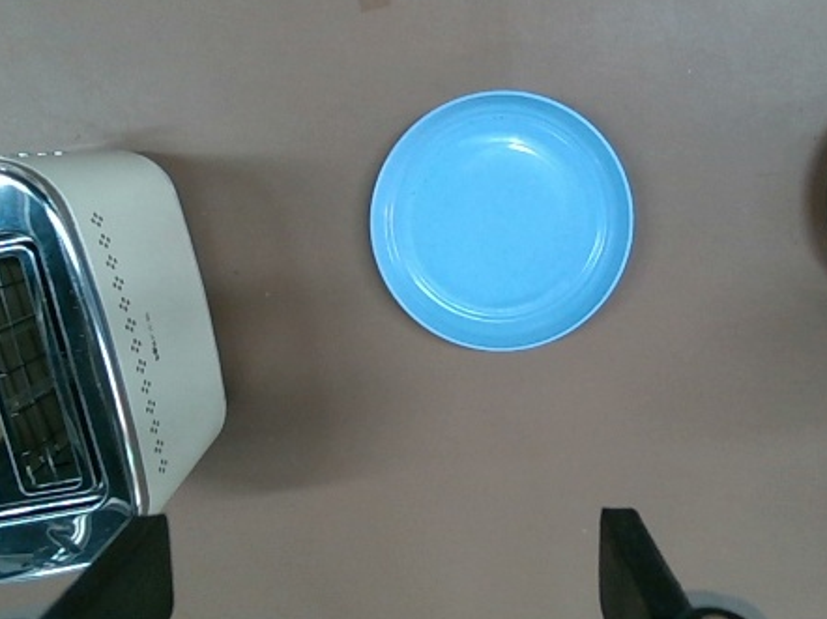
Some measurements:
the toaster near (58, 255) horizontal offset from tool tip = Left by 8 inches
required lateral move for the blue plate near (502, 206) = Right
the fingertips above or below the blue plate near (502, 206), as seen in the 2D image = Below
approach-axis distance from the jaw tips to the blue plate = 16 inches
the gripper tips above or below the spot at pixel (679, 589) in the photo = Above
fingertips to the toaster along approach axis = 9 inches
